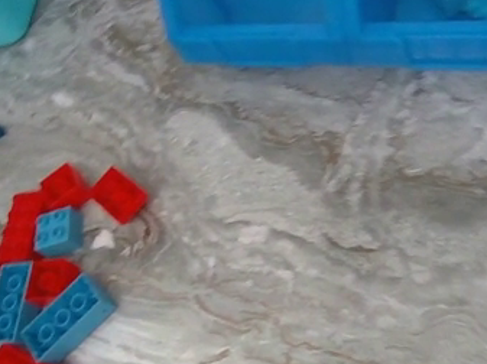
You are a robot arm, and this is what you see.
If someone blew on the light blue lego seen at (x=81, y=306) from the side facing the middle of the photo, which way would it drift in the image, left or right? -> left
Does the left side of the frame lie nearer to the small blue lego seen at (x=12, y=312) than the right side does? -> yes
